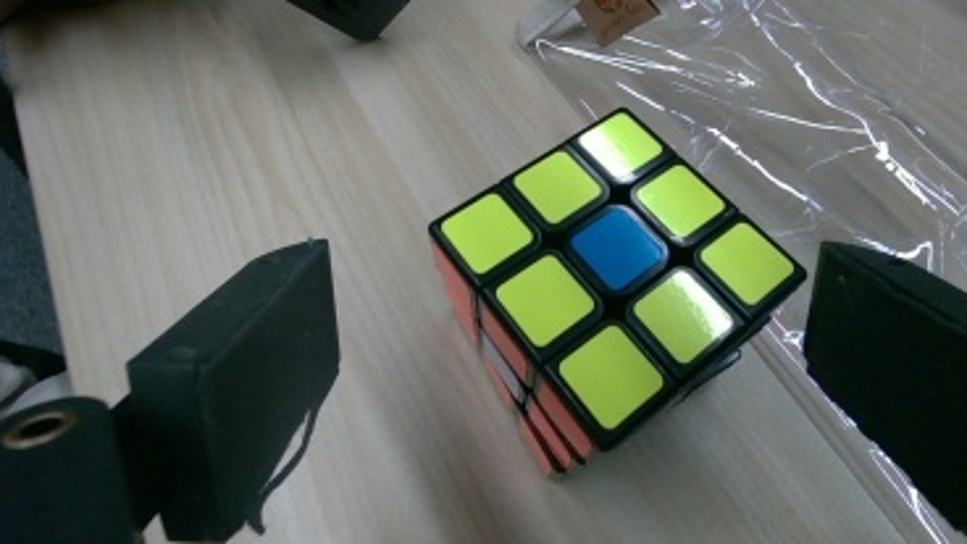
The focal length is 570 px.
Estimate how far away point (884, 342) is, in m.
0.079
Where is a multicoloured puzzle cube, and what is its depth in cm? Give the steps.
Pixel: (618, 277)
Edges: (542, 155), (687, 393)
Span in pixels = sqrt((687 - 542)**2 + (393 - 155)**2) = 279 px
True span ~ 5.8 cm
Depth = focal length * true span / span in pixels = 570 * 5.8 / 279 = 11.8 cm
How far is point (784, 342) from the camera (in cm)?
16.7
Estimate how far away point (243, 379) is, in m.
0.066
